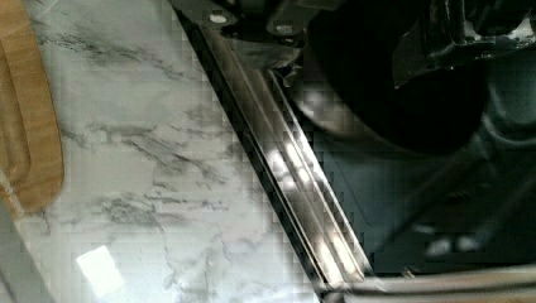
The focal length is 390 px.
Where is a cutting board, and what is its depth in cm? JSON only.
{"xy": [30, 144], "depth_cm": 20.1}
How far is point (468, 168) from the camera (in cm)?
36.1
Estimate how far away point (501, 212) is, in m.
0.241
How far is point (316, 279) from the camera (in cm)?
25.2
